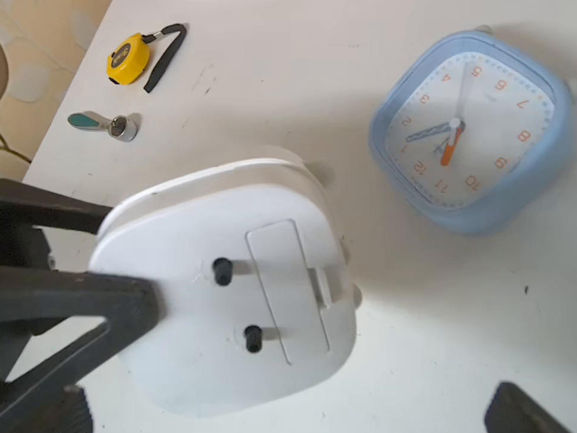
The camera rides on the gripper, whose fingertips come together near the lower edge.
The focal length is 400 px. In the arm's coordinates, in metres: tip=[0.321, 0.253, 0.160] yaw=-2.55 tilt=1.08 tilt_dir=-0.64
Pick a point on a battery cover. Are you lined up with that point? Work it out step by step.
Battery cover: pixel (288, 289)
Going straight down, the gripper lands at: (434, 420)
Error right in the picture ≈ -0.014 m
Error up in the picture ≈ 0.035 m
Picture right, in the arm's axes = (cos(yaw), sin(yaw)) = (cos(-2.55), sin(-2.55)) = (-0.830, -0.558)
Picture up, in the arm's axes = (-sin(yaw), cos(yaw)) = (0.558, -0.830)
Move = error right * picture right + error up * picture up = -0.014 * (-0.830, -0.558) + 0.035 * (0.558, -0.830) = (0.031, -0.021) m
Target = tip + move = (0.321, 0.253) + (0.031, -0.021) = (0.352, 0.232) m
Length of the move = sqrt(0.031^2 + (-0.021)^2) = 0.037 m
Lined up (within 0.02 m)? 0.037 >= 0.02, so no
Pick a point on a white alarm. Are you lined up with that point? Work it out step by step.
White alarm: pixel (225, 289)
Going straight down, the gripper lands at: (434, 420)
Error right in the picture ≈ -0.032 m
Error up in the picture ≈ 0.035 m
Picture right, in the arm's axes = (cos(yaw), sin(yaw)) = (cos(-2.55), sin(-2.55)) = (-0.830, -0.558)
Picture up, in the arm's axes = (-sin(yaw), cos(yaw)) = (0.558, -0.830)
Move = error right * picture right + error up * picture up = -0.032 * (-0.830, -0.558) + 0.035 * (0.558, -0.830) = (0.046, -0.011) m
Target = tip + move = (0.321, 0.253) + (0.046, -0.011) = (0.367, 0.242) m
Length of the move = sqrt(0.046^2 + (-0.011)^2) = 0.047 m
Lined up (within 0.02 m)? 0.047 >= 0.02, so no
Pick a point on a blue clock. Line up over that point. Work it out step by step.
Blue clock: pixel (470, 133)
Going straight down, the gripper lands at: (434, 420)
Error right in the picture ≈ 0.050 m
Error up in the picture ≈ 0.126 m
Picture right, in the arm's axes = (cos(yaw), sin(yaw)) = (cos(-2.55), sin(-2.55)) = (-0.830, -0.558)
Picture up, in the arm's axes = (-sin(yaw), cos(yaw)) = (0.558, -0.830)
Move = error right * picture right + error up * picture up = 0.050 * (-0.830, -0.558) + 0.126 * (0.558, -0.830) = (0.029, -0.132) m
Target = tip + move = (0.321, 0.253) + (0.029, -0.132) = (0.350, 0.121) m
Length of the move = sqrt(0.029^2 + (-0.132)^2) = 0.135 m
Lined up before the move (within 0.02 m)? 0.135 >= 0.02, so no
